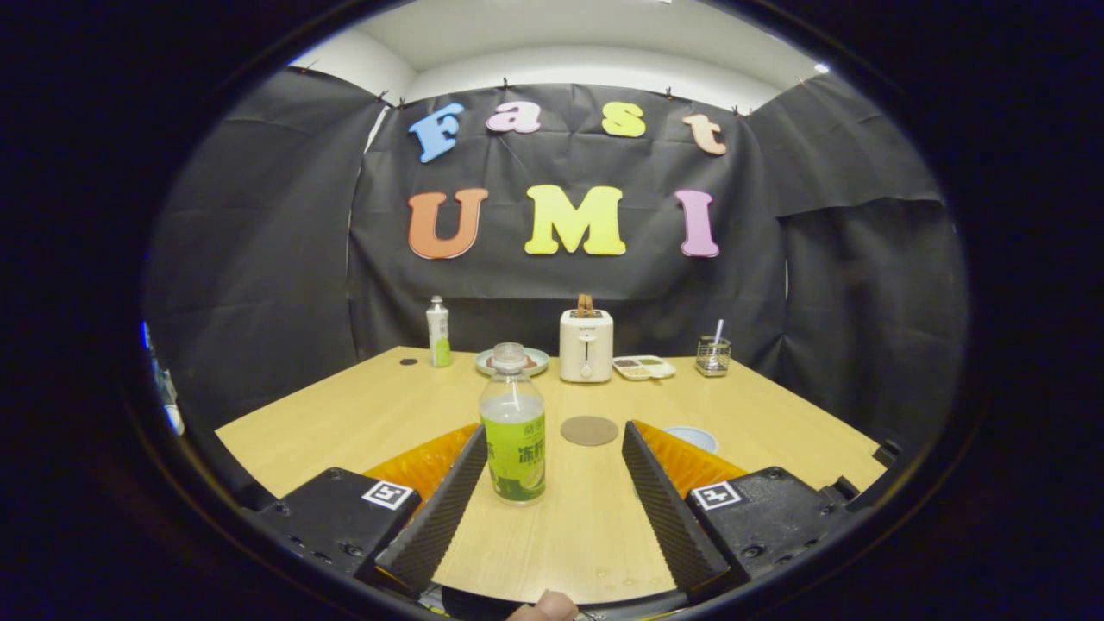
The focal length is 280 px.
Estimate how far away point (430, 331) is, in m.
0.68
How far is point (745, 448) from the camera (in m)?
0.30
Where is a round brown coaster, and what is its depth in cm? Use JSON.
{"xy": [588, 429], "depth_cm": 41.3}
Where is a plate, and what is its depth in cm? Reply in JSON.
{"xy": [540, 365], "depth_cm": 69.1}
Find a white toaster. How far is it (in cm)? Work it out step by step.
Position in the image: (586, 344)
Opposite edges: (560, 345), (612, 345)
Apparent span = 612 − 560 = 52 px
True span ≈ 12.1 cm
Depth = focal length × true span ÷ apparent span = 280 × 12.1 ÷ 52 = 65.2 cm
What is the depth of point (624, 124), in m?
0.85
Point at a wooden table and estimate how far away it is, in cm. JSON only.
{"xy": [346, 413], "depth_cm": 35.9}
